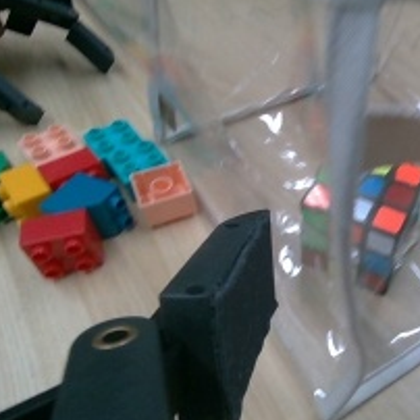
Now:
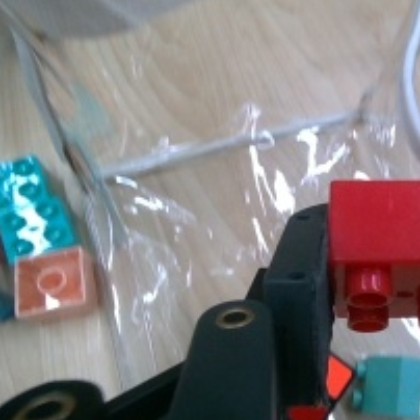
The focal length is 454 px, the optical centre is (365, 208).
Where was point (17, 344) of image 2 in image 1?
[138, 246]
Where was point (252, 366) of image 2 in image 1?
on the gripper
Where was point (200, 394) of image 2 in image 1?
on the gripper
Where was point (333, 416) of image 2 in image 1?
[419, 256]
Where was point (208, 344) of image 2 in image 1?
on the gripper
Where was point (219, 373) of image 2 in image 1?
on the gripper
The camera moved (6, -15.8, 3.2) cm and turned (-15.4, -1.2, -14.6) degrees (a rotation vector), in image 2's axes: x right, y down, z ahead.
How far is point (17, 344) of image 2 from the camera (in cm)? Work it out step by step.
In image 1: (138, 246)
Lens distortion: small
Corrected for the turn = (138, 246) rotated by (15.4, 1.2, 14.6) degrees = (156, 65)
Disparity in y = 65 - 344 = -279 px
Pixels from centre = 65 - 208 = -143 px
Depth = (focal length × move down - pixels from centre × move ahead) / disparity = (454 × (-15.8) - (-143) × 3.2) / (-279) = (-7173.2 - (-457.6)) / (-279) = -6715.6 / (-279) = 24.1 cm
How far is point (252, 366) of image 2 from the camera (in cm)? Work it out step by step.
In image 1: it moves with the camera, so can't triangulate
Depth by eye ≈ 5.5 cm
